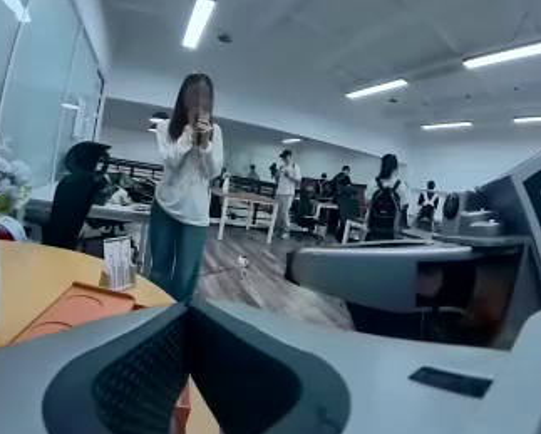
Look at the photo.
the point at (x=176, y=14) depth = 2.79 m
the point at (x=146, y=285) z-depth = 0.67 m
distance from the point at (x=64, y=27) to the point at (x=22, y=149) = 1.13 m
